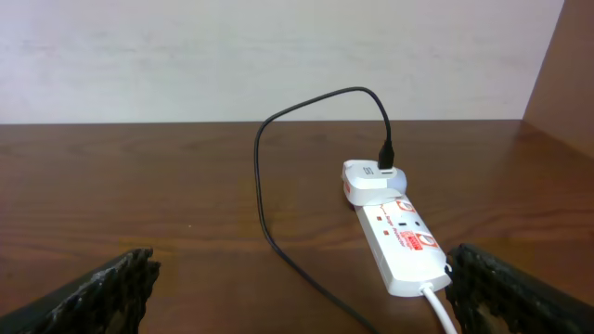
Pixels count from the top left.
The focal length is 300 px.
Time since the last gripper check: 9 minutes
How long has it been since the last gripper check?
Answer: It has been 9 minutes since the last gripper check.
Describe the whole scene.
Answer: A white power strip with red markings lies on a brown wooden surface, with a black cable rising from a plug at its far end and curving down toward the front. A pale wall is in the background. Dark gripper fingers show at the lower left and right edges.
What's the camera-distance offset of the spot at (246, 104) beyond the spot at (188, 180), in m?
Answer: 0.171
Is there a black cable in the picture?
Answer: Yes, a black cable is visible.
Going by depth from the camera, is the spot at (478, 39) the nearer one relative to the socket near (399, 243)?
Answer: No
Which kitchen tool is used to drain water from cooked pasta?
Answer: A colander
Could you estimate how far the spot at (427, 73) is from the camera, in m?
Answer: 0.596
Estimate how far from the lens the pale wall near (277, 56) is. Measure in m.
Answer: 0.558
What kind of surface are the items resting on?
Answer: A brown wooden surface
